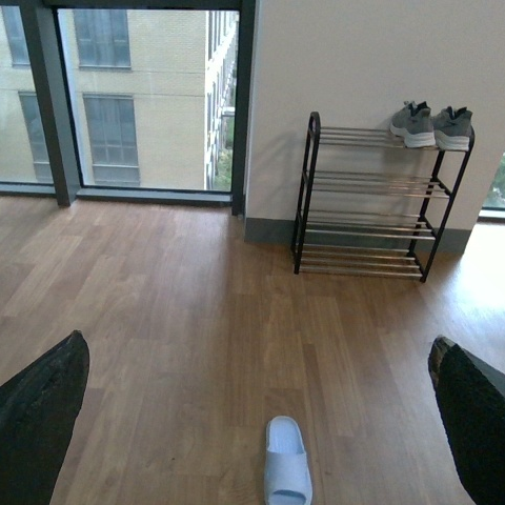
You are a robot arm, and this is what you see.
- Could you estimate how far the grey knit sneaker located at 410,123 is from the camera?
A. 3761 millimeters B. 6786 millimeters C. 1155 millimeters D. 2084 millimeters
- C. 1155 millimeters
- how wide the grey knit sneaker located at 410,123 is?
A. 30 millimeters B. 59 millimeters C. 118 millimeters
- C. 118 millimeters
